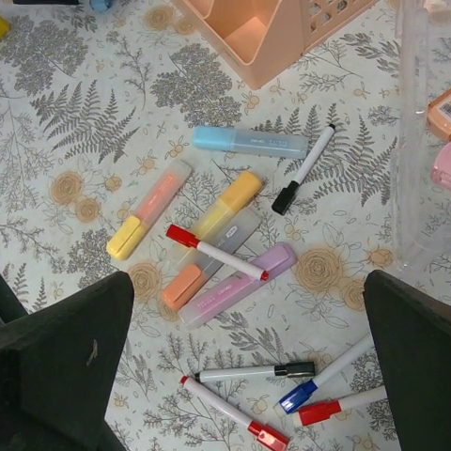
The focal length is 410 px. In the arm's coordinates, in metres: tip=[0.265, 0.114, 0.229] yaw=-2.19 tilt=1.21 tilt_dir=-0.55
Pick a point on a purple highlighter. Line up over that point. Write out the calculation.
Purple highlighter: at (239, 286)
Going straight down, the gripper lands at: (300, 330)
Error right in the picture ~ -0.052 m
Error up in the picture ~ 0.039 m
Picture right, in the arm's axes = (cos(yaw), sin(yaw)) = (cos(-2.19), sin(-2.19)) = (-0.580, -0.814)
Picture up, in the arm's axes = (-sin(yaw), cos(yaw)) = (0.814, -0.580)
Move = error right * picture right + error up * picture up = -0.052 * (-0.580, -0.814) + 0.039 * (0.814, -0.580) = (0.062, 0.020) m
New position = tip + move = (0.265, 0.114) + (0.062, 0.020) = (0.327, 0.134) m
Length of the move = sqrt(0.062**2 + 0.020**2) = 0.065 m
Lined up to begin with (within 0.02 m)? 0.065 >= 0.02, so no
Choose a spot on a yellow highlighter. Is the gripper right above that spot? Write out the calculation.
Yellow highlighter: at (150, 209)
Going straight down, the gripper lands at: (300, 330)
Error right in the picture ~ -0.143 m
Error up in the picture ~ 0.119 m
Picture right, in the arm's axes = (cos(yaw), sin(yaw)) = (cos(-2.19), sin(-2.19)) = (-0.580, -0.814)
Picture up, in the arm's axes = (-sin(yaw), cos(yaw)) = (0.814, -0.580)
Move = error right * picture right + error up * picture up = -0.143 * (-0.580, -0.814) + 0.119 * (0.814, -0.580) = (0.180, 0.047) m
New position = tip + move = (0.265, 0.114) + (0.180, 0.047) = (0.445, 0.161) m
Length of the move = sqrt(0.180**2 + 0.047**2) = 0.186 m
Lined up (within 0.02 m)? 0.186 >= 0.02, so no
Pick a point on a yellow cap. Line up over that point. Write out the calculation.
Yellow cap: at (131, 234)
Going straight down, the gripper lands at: (300, 330)
Error right in the picture ~ -0.160 m
Error up in the picture ~ 0.092 m
Picture right, in the arm's axes = (cos(yaw), sin(yaw)) = (cos(-2.19), sin(-2.19)) = (-0.580, -0.814)
Picture up, in the arm's axes = (-sin(yaw), cos(yaw)) = (0.814, -0.580)
Move = error right * picture right + error up * picture up = -0.160 * (-0.580, -0.814) + 0.092 * (0.814, -0.580) = (0.168, 0.077) m
New position = tip + move = (0.265, 0.114) + (0.168, 0.077) = (0.433, 0.191) m
Length of the move = sqrt(0.168**2 + 0.077**2) = 0.185 m
Lined up to begin with (within 0.02 m)? 0.185 >= 0.02, so no
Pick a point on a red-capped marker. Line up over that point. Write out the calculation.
Red-capped marker: at (178, 234)
Going straight down, the gripper lands at: (300, 330)
Error right in the picture ~ -0.107 m
Error up in the picture ~ 0.087 m
Picture right, in the arm's axes = (cos(yaw), sin(yaw)) = (cos(-2.19), sin(-2.19)) = (-0.580, -0.814)
Picture up, in the arm's axes = (-sin(yaw), cos(yaw)) = (0.814, -0.580)
Move = error right * picture right + error up * picture up = -0.107 * (-0.580, -0.814) + 0.087 * (0.814, -0.580) = (0.133, 0.037) m
New position = tip + move = (0.265, 0.114) + (0.133, 0.037) = (0.398, 0.151) m
Length of the move = sqrt(0.133**2 + 0.037**2) = 0.138 m
Lined up to begin with (within 0.02 m)? 0.138 >= 0.02, so no
